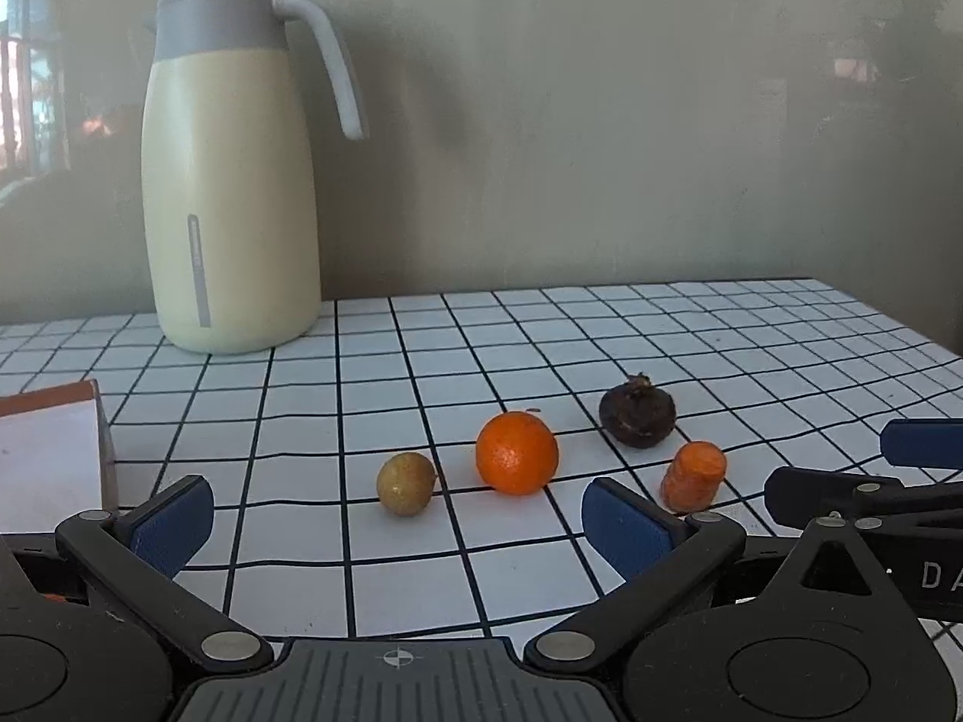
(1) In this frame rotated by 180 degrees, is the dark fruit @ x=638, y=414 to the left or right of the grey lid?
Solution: left
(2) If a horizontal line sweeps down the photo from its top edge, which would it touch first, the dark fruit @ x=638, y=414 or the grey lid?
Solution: the grey lid
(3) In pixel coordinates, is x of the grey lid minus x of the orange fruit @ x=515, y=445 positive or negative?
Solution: negative
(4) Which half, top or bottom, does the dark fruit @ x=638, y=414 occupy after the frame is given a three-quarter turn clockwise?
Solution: top
